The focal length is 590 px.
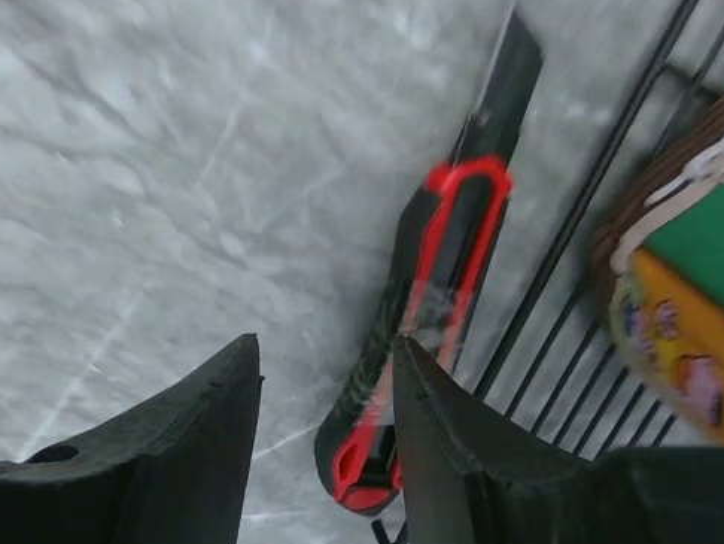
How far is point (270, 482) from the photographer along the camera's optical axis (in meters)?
0.231

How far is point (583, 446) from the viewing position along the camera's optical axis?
26.9 centimetres

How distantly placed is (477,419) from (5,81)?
0.501ft

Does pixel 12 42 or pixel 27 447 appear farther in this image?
pixel 27 447

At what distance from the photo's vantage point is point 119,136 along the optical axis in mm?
170

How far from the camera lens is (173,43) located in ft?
0.542

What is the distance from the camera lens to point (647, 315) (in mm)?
184

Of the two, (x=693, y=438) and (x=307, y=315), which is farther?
(x=693, y=438)

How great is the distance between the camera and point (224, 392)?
107 millimetres

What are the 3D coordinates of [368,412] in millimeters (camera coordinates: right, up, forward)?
(2, -49, 205)

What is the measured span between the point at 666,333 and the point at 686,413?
28mm

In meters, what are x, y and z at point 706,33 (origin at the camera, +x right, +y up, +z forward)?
(0.121, 0.084, 0.207)

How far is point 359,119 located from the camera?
0.617 feet

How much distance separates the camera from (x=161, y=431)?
0.085 meters

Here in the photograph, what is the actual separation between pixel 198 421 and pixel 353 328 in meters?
0.127

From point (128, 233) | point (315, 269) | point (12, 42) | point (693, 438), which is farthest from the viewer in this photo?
point (693, 438)

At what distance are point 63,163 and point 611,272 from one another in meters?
0.177

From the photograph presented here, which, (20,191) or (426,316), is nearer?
(20,191)

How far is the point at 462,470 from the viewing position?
0.069 metres

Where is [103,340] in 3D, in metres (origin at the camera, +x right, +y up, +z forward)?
(-0.086, -0.023, 0.192)

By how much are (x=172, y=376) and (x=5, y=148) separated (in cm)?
8.9

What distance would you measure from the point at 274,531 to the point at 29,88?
7.40 inches

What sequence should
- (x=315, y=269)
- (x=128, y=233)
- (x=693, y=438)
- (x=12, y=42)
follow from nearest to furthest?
(x=12, y=42) → (x=128, y=233) → (x=315, y=269) → (x=693, y=438)
